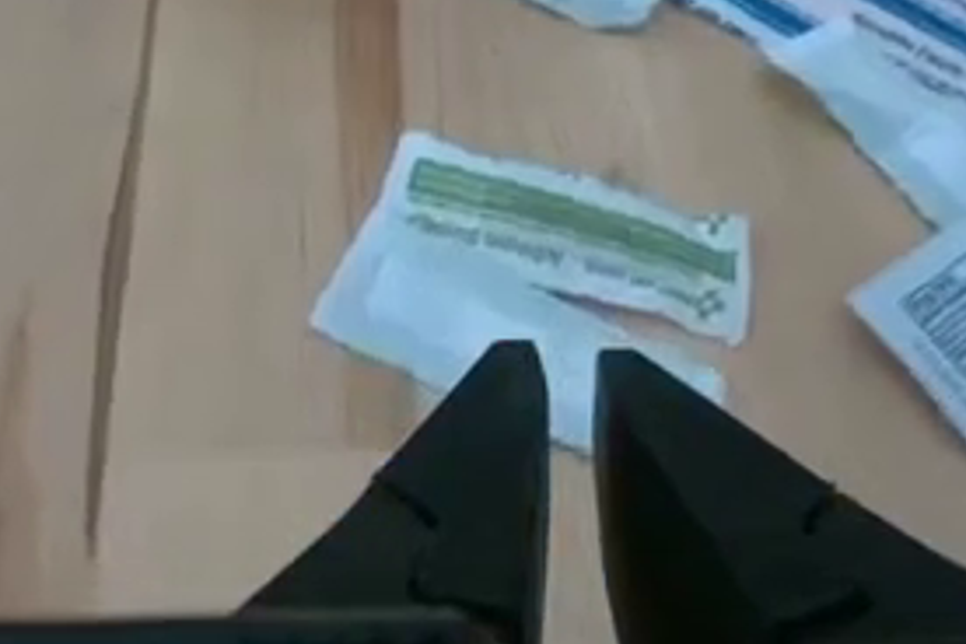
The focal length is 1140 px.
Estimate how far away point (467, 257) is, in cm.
18.0
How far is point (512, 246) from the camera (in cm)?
18.2
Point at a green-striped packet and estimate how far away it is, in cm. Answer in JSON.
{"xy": [558, 225], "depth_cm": 18.4}
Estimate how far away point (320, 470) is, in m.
0.158
